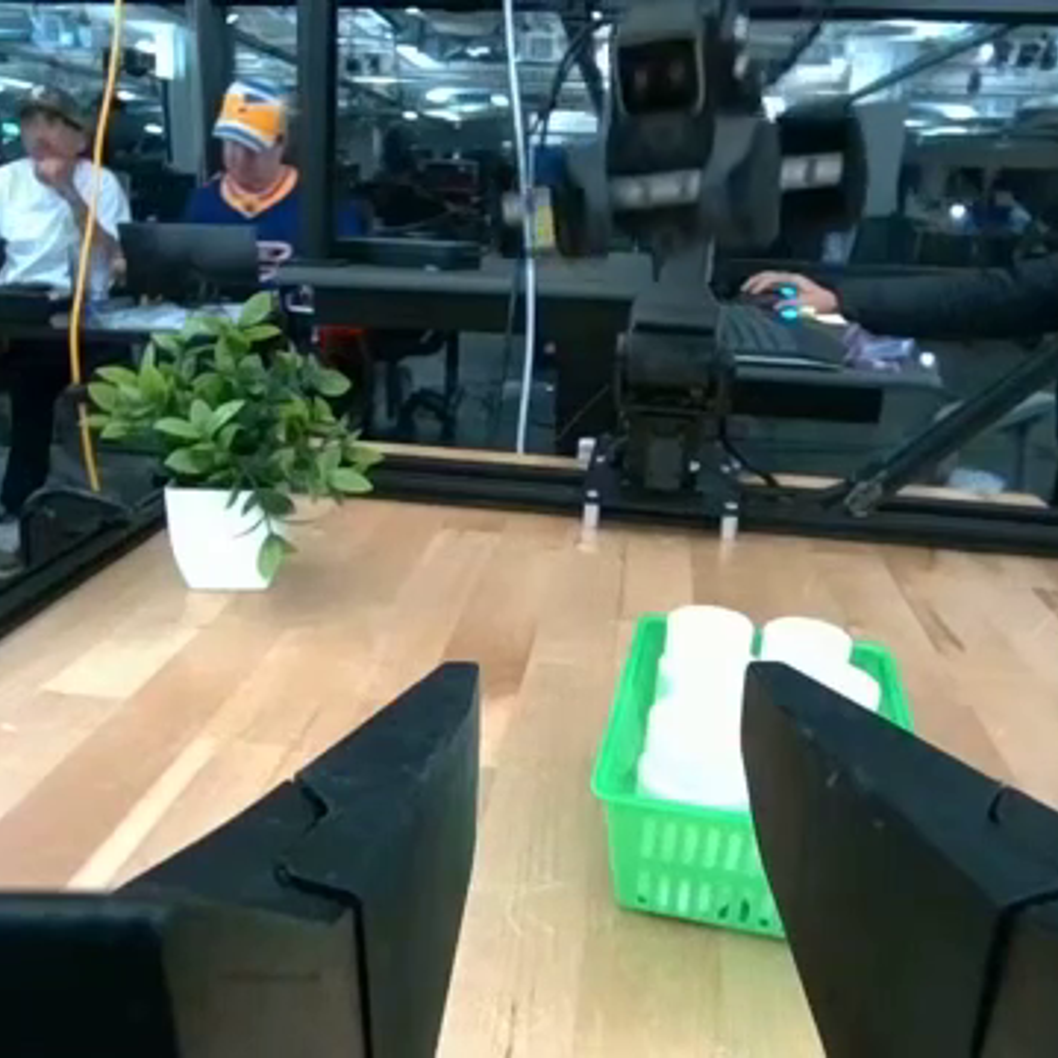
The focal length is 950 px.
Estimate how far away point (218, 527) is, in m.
0.58
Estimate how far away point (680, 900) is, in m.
0.34
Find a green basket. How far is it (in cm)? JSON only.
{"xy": [683, 850], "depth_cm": 32.5}
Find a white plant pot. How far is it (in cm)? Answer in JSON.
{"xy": [218, 533], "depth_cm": 57.9}
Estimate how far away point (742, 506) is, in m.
0.76
